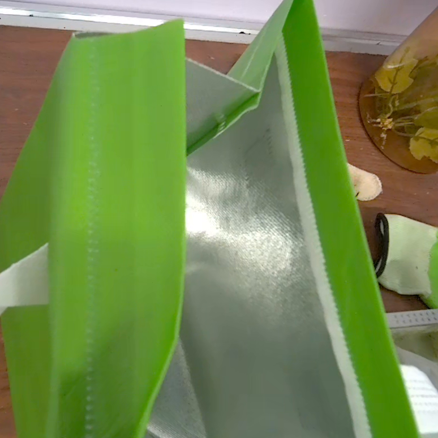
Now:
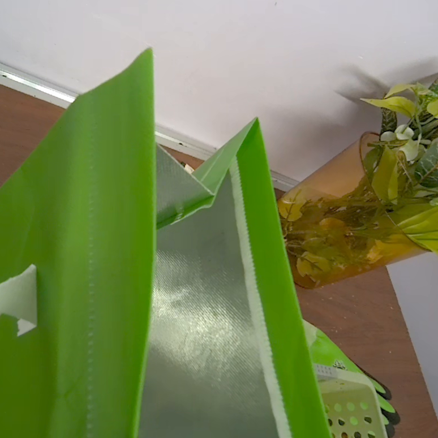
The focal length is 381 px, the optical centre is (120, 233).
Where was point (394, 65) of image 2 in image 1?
out of view
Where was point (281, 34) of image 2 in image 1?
out of view
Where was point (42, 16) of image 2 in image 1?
out of view
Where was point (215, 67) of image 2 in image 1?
out of view
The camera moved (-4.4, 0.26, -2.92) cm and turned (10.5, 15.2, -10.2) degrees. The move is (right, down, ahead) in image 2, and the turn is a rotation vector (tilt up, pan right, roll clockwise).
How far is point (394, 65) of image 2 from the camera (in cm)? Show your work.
Match in image 1: out of view, so can't triangulate
Estimated depth ≈ 50.1 cm
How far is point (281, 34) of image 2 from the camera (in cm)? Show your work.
Match in image 1: out of view, so can't triangulate
Estimated depth ≈ 46.0 cm
